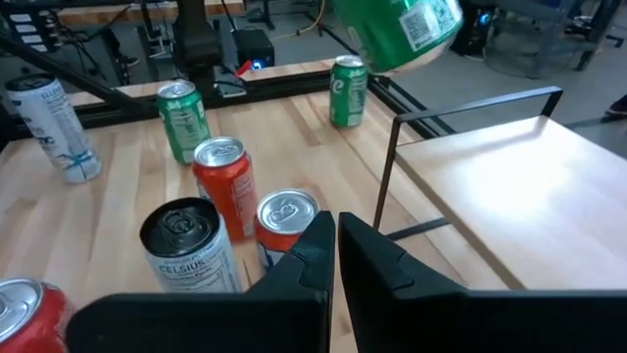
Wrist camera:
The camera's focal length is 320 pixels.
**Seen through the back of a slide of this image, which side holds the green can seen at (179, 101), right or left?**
Right.

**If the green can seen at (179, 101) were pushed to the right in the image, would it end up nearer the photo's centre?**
Yes.

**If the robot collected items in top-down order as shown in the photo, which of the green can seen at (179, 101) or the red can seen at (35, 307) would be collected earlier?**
The green can.

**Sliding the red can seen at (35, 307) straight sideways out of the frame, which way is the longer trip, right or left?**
Right.

